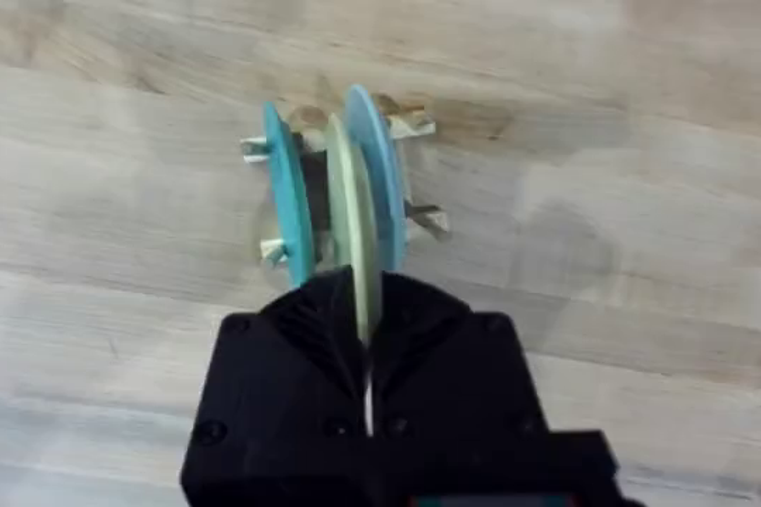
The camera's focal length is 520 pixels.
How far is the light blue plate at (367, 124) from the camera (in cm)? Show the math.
Physical size ≈ 9.1 cm
Edges: (358, 84), (402, 263)
Size in the image = √((402 - 358)² + (263 - 84)²) = 184 px
Distance from the camera = focal length × physical size / size in the image = 520 × 9.1 / 184 = 25.7 cm
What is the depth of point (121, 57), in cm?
33.3
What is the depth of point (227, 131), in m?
0.344
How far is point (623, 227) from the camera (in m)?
0.367
